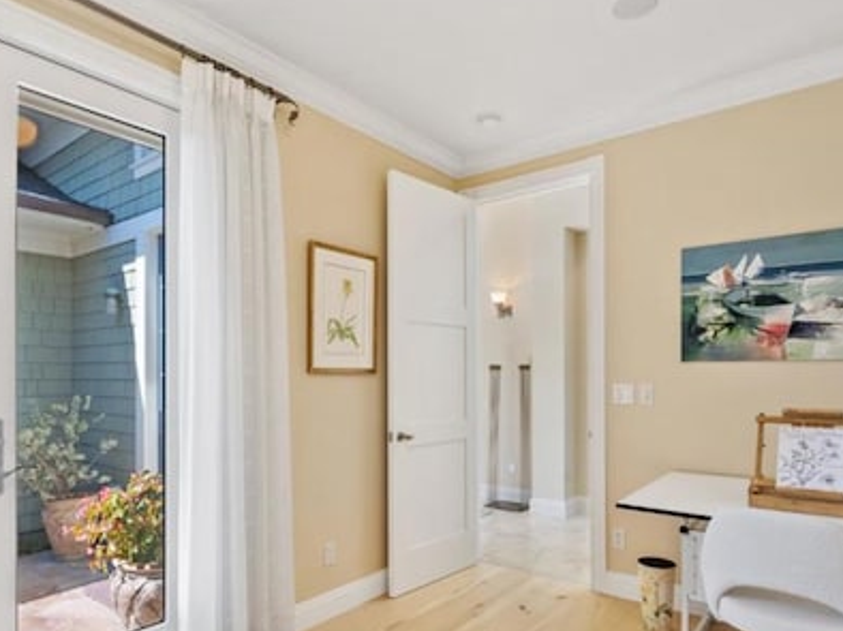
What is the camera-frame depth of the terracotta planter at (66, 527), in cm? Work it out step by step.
Edges: (67, 496), (67, 561)
Actual size parallel to the image plane: about 23.7 cm
Size in the image = 561 - 496 = 65 px
Focal length: about 610 px
Depth = focal length * actual size / size in the image = 610 * 23.7 / 65 = 222.4 cm
